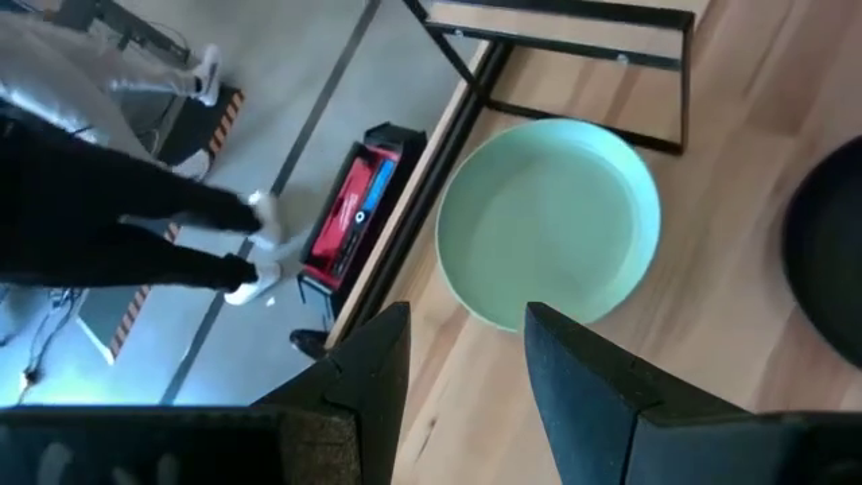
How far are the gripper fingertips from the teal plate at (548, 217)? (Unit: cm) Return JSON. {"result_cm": 32.5}
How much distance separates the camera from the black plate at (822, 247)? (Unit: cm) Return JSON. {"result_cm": 30.7}
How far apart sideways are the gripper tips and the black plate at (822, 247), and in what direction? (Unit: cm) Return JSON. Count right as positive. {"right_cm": 26.6}
